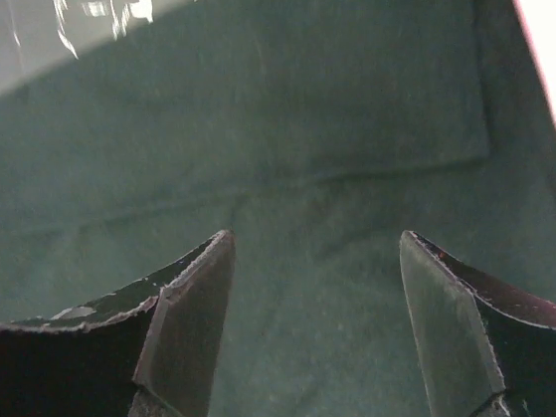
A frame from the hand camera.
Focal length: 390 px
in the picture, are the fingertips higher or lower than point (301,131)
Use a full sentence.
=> In the picture, the fingertips appear lower than point (301,131).
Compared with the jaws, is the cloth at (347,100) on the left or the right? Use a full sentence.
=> In this image, the cloth at (347,100) sits on the gripper's right.
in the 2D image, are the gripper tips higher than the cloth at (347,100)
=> No.
